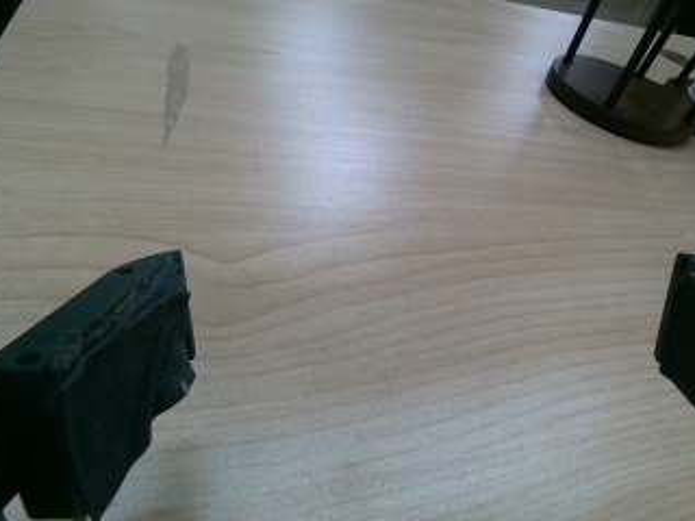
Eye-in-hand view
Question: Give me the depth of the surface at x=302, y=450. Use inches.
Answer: The depth is 4.6 in.

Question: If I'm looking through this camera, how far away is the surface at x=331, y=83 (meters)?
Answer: About 0.259 m.

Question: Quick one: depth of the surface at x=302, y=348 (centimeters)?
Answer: 13.8 cm from the camera.

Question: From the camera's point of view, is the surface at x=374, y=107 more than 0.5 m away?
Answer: No

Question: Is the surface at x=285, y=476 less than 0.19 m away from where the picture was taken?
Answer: Yes

